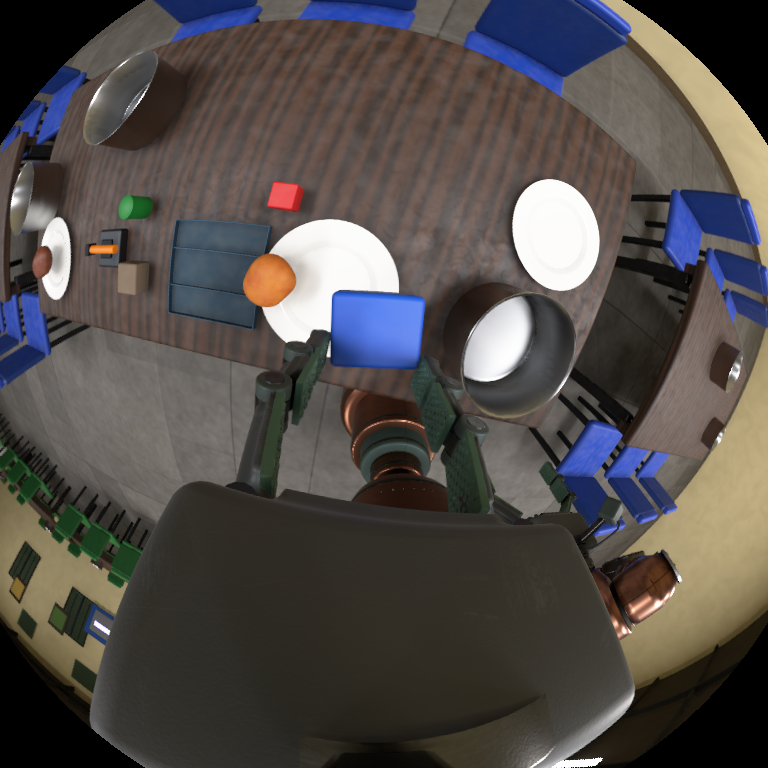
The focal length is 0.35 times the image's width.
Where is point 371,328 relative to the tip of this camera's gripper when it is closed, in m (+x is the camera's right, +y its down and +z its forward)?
(-0.001, -0.027, -0.001)

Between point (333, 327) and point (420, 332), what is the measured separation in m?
0.056

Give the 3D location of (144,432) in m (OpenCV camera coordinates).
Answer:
(-1.999, 0.405, 1.631)

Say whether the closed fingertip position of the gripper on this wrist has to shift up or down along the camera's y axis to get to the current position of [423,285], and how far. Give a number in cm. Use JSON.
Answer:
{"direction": "up", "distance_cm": 19.0}

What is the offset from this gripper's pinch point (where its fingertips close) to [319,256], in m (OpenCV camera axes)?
(-0.117, -0.238, 0.307)

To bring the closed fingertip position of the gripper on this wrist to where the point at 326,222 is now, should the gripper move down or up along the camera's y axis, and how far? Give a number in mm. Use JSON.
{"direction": "up", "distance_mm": 291}

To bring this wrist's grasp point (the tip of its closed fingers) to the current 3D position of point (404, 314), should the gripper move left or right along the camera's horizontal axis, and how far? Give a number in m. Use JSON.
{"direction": "right", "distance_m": 0.020}

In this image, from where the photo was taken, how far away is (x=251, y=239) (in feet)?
1.465

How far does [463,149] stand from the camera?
0.382 metres

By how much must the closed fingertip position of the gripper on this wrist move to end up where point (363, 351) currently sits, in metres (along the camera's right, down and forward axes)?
(-0.006, -0.013, 0.004)

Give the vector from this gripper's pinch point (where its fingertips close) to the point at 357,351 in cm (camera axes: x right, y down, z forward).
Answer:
(-1.0, -1.3, 0.4)

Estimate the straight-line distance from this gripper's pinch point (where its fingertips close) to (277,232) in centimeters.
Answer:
45.1

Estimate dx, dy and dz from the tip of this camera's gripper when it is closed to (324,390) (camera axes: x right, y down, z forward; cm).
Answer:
(-33.2, 4.5, 135.8)

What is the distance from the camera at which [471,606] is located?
0.032 m

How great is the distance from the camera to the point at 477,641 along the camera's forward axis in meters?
0.026

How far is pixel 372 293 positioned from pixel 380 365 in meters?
0.047

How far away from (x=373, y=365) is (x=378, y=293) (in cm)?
4.7

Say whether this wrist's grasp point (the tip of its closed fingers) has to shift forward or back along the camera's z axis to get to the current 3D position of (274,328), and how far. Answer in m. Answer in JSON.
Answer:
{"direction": "forward", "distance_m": 0.356}

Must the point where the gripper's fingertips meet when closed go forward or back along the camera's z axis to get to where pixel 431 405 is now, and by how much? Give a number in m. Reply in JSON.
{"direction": "back", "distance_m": 0.022}

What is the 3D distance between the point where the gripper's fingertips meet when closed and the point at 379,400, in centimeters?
104.7
